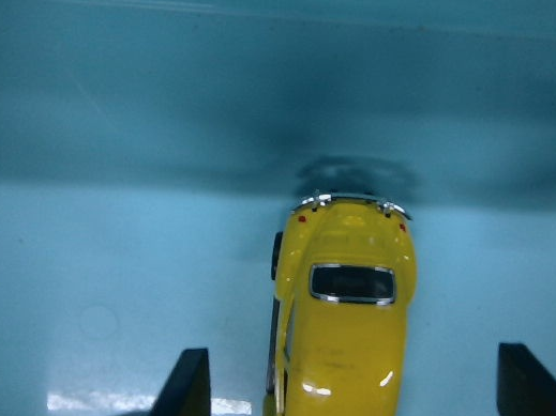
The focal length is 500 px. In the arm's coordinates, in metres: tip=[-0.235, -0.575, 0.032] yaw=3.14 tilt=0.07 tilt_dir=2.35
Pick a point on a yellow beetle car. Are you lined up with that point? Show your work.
Yellow beetle car: at (339, 340)
Spot straight below the gripper: (351, 362)
Gap right in the image ≈ -0.005 m
Gap up in the image ≈ 0.017 m
Image right, in the arm's axes = (cos(yaw), sin(yaw)) = (cos(3.14), sin(3.14)) = (-1.000, 0.002)
Image up, in the arm's axes = (-sin(yaw), cos(yaw)) = (-0.002, -1.000)
Move = gap right × image right + gap up × image up = -0.005 × (-1.000, 0.002) + 0.017 × (-0.002, -1.000) = (0.005, -0.017) m
Goal = tip + move = (-0.235, -0.575) + (0.005, -0.017) = (-0.230, -0.592) m
Distance to move = √(0.005² + (-0.017)²) = 0.018 m
Lined up (within 0.02 m)? 0.018 < 0.02, so yes
